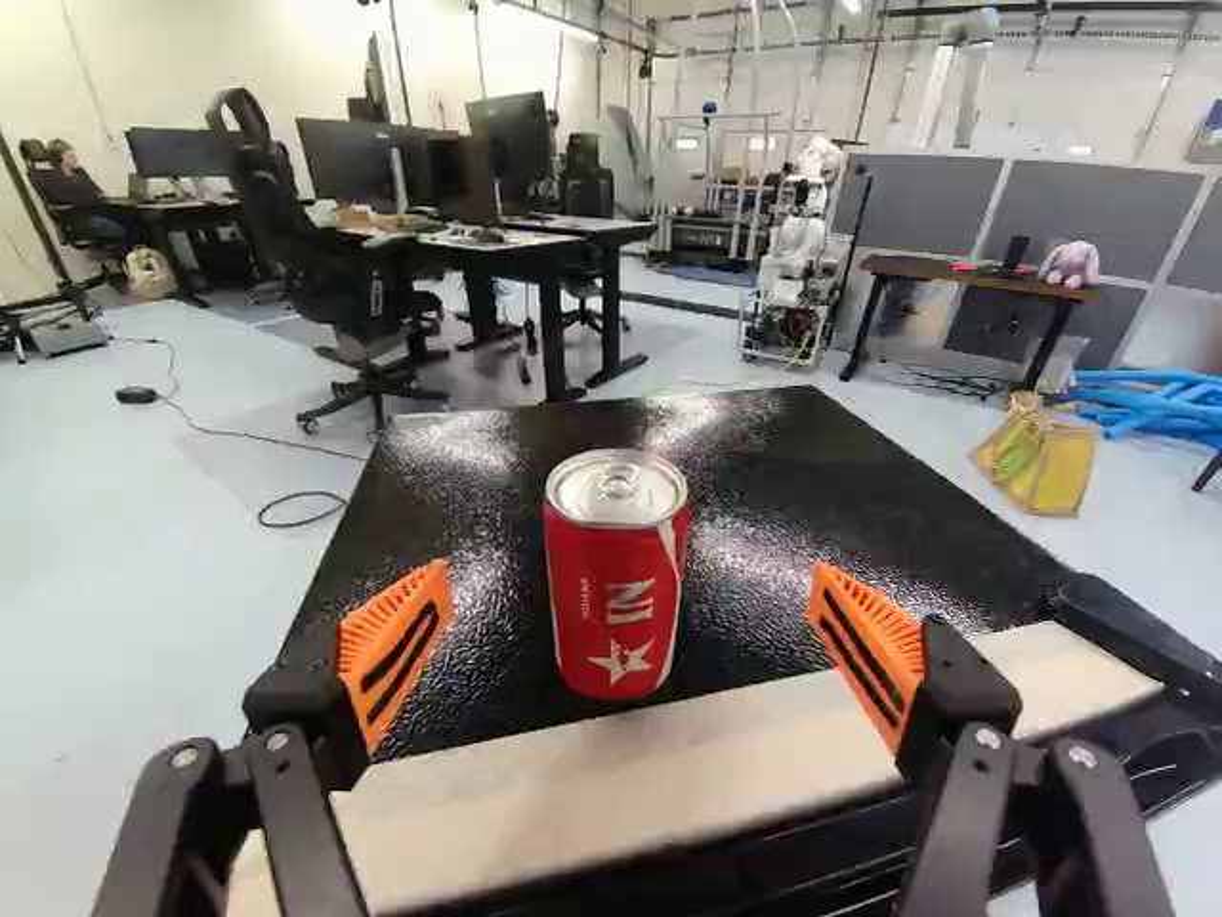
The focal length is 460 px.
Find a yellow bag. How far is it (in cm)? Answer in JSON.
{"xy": [1041, 461], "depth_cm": 164.2}
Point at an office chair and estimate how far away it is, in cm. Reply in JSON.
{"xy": [316, 258], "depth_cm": 156.8}
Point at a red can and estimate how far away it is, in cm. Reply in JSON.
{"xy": [615, 583], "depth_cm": 17.2}
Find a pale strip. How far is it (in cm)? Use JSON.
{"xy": [631, 780], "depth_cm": 18.2}
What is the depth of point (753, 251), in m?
5.119
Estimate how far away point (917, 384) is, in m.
2.769
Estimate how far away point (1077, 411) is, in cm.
242.4
